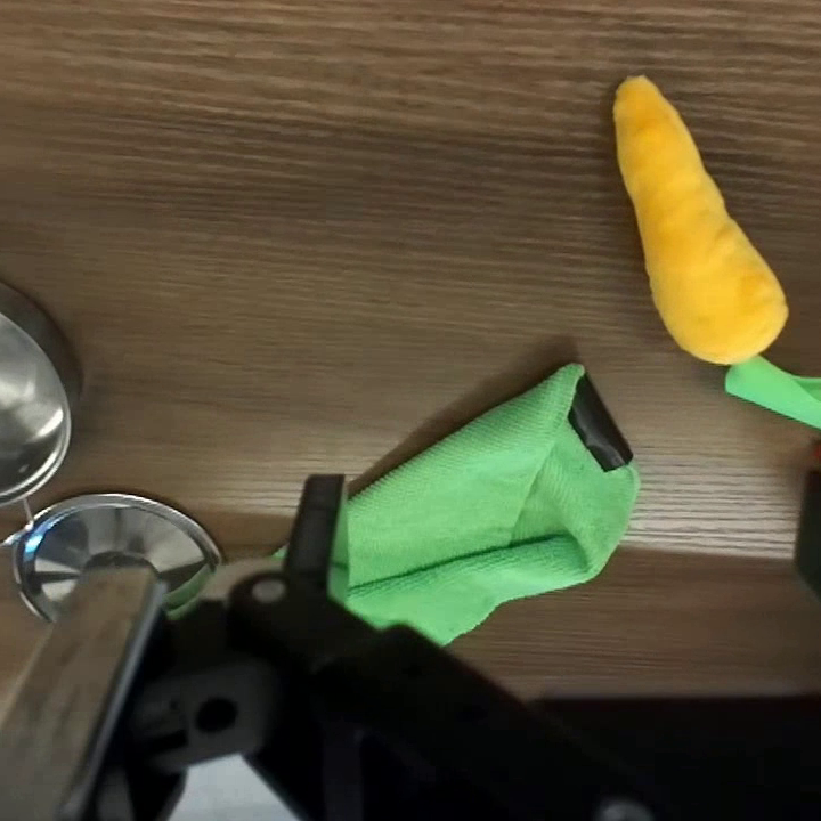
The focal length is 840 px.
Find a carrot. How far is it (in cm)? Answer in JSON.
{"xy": [712, 277], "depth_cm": 27.7}
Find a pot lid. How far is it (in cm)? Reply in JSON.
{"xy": [103, 528], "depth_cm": 38.2}
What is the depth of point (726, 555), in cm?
40.5
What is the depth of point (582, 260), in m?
0.32
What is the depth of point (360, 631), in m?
0.10
